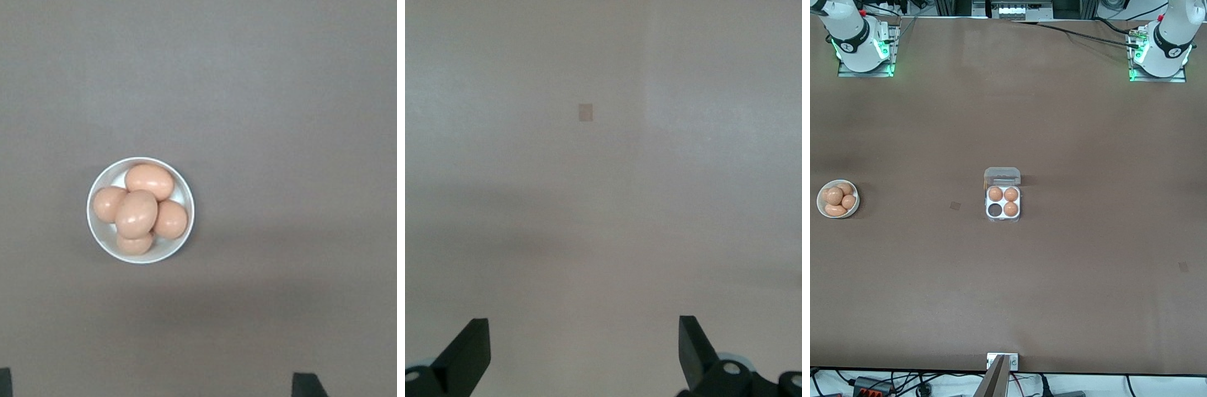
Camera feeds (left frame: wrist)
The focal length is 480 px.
The separation between the fingertips and the bowl at x=100, y=221 measures 395mm.
